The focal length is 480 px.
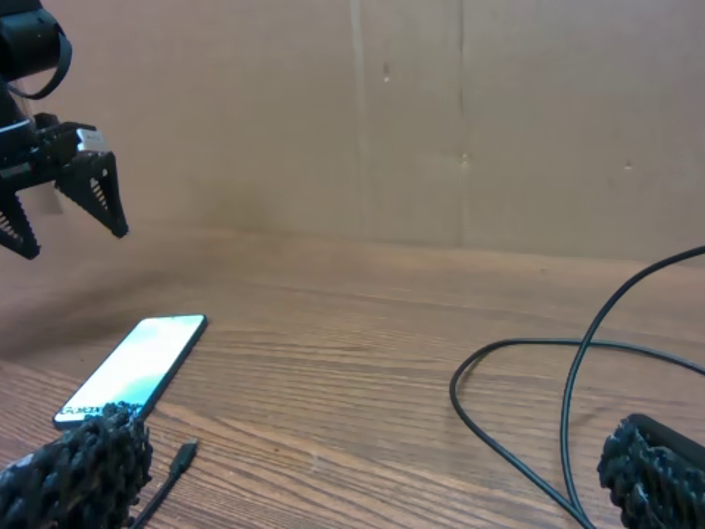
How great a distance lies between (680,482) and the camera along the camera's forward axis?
0.236 ft

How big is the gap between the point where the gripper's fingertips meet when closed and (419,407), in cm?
28.6

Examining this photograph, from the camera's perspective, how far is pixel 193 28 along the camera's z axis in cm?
70.1

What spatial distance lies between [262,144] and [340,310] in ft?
1.080

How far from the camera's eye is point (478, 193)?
0.605 m

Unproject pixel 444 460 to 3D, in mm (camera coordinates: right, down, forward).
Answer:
(63, 132, 318)

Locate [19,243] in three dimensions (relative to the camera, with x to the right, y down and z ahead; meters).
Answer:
(-0.316, -0.021, 0.477)

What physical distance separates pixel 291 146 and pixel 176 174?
0.783ft

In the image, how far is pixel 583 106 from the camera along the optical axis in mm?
514

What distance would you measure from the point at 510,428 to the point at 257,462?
181 millimetres

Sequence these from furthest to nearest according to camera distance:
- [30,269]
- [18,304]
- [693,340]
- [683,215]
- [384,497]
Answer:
1. [30,269]
2. [18,304]
3. [683,215]
4. [693,340]
5. [384,497]

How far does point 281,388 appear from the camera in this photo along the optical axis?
0.410 meters

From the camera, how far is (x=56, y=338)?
0.540m

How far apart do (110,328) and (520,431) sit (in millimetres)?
443

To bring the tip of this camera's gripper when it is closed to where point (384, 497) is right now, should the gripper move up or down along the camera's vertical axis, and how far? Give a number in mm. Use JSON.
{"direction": "down", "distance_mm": 112}

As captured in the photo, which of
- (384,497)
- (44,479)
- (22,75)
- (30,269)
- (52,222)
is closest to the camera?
(44,479)

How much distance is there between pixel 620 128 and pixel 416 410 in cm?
38.9

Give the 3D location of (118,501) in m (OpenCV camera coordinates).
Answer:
(-0.041, 0.042, 0.087)

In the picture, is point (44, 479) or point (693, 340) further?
point (693, 340)

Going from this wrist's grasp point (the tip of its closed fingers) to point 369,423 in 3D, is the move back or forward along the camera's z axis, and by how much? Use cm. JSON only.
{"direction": "forward", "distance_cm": 26.3}

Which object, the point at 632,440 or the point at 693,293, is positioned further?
the point at 693,293

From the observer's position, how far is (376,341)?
1.499 feet

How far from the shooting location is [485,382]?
383 millimetres

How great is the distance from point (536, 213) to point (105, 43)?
71.7 centimetres

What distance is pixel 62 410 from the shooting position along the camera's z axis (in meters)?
0.413

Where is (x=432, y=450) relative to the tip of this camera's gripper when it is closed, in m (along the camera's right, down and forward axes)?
(0.049, 0.094, 0.232)
